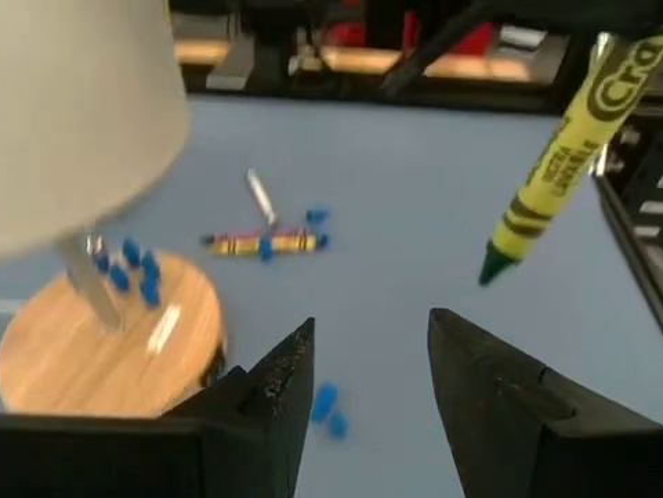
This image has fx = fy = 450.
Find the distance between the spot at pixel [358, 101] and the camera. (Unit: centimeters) 56.8 centimeters
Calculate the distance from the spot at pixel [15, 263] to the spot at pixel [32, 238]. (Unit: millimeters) 278 millimeters
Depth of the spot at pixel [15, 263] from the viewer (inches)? 14.4 inches
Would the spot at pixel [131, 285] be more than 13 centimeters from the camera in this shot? Yep
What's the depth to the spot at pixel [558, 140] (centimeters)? 7.7 centimeters
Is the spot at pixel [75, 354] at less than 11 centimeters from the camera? Nope
